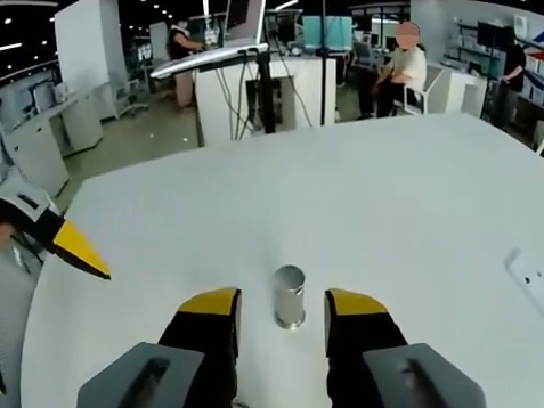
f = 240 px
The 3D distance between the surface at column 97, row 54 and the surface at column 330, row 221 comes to 404.8 centimetres.
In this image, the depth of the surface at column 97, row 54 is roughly 235.9 centimetres.
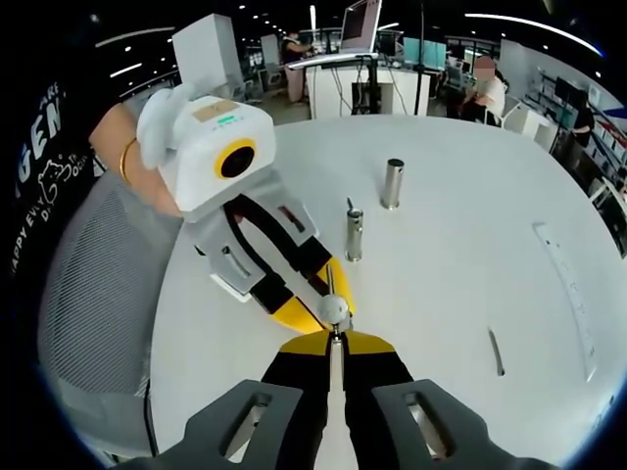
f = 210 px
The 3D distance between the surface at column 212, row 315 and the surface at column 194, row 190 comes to 15.1 centimetres.
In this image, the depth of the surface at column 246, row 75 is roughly 323.4 centimetres.
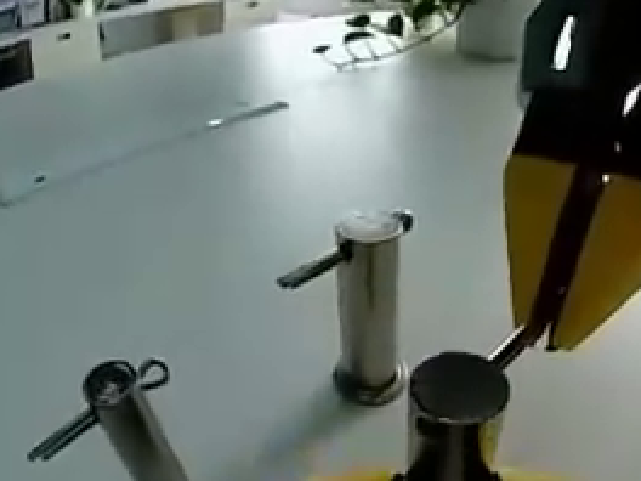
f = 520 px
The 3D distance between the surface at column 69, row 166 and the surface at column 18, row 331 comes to 22.1 centimetres.
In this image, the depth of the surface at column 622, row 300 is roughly 10.8 centimetres.
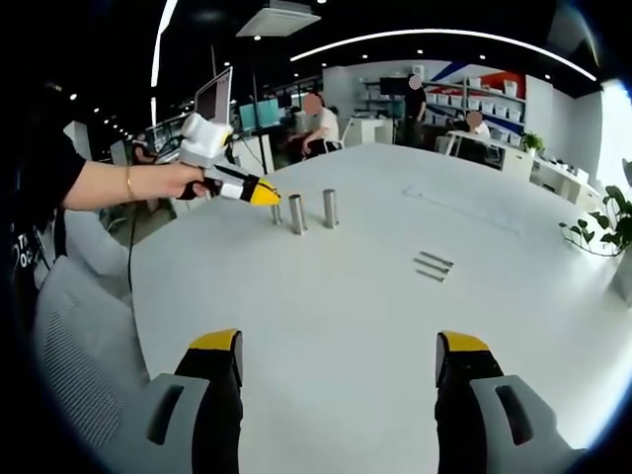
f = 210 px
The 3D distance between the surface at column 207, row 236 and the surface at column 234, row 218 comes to 7.4 centimetres.
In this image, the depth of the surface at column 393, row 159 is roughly 73.3 centimetres.
